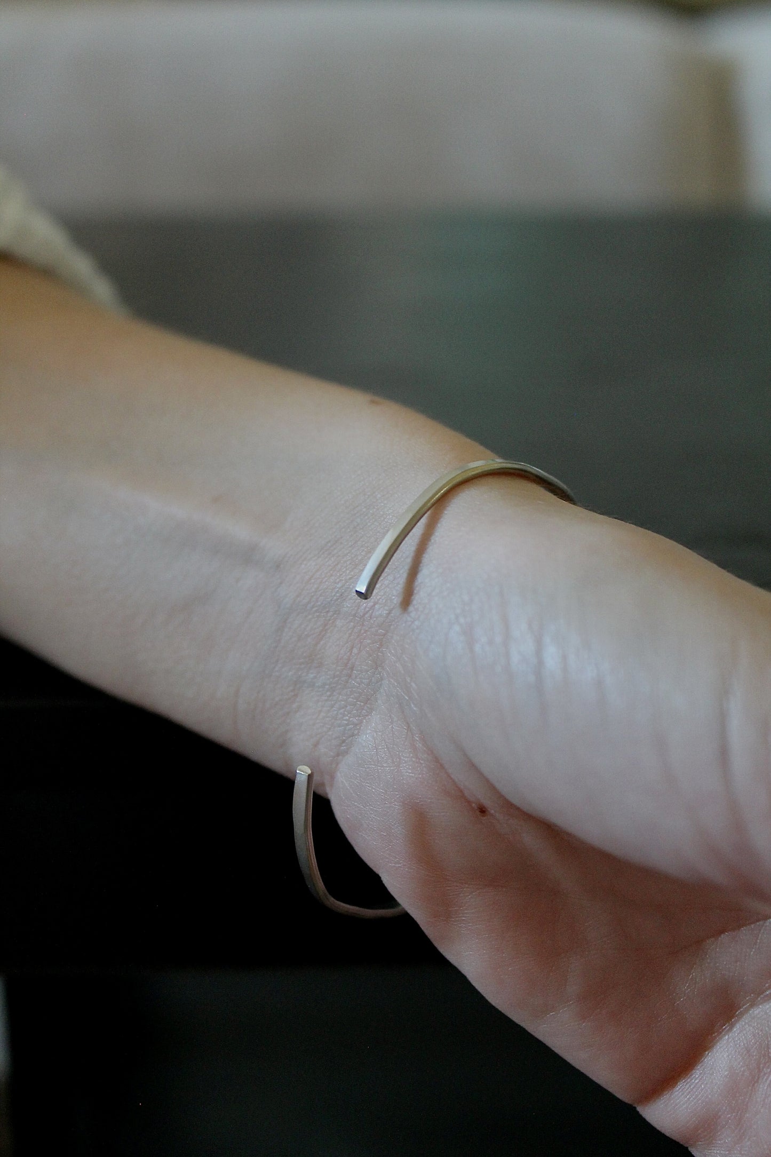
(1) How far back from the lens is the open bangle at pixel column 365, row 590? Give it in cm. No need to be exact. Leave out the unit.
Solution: 21
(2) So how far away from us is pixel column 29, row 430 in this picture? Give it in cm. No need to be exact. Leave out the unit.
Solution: 25
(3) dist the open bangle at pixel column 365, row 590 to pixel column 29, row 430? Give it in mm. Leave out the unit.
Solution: 68
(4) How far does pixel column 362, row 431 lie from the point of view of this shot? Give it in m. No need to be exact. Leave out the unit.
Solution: 0.24
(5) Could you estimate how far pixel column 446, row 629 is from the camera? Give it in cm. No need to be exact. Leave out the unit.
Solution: 21
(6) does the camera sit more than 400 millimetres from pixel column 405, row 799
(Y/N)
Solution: N.
